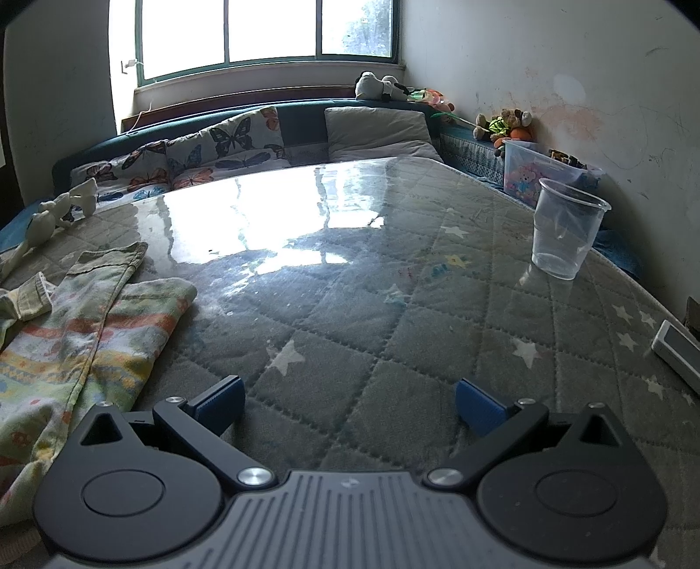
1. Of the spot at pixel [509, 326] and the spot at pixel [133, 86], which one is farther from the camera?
The spot at pixel [133, 86] is farther.
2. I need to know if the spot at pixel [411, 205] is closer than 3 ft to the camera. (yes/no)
Yes
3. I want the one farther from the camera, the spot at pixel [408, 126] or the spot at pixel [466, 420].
The farther one is the spot at pixel [408, 126].
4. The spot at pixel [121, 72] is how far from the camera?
Close to 4.0 ft.
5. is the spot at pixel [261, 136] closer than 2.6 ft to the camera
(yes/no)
No
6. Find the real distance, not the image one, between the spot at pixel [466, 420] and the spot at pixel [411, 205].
~0.9 ft
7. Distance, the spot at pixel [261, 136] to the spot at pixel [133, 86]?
Close to 4.2 ft.
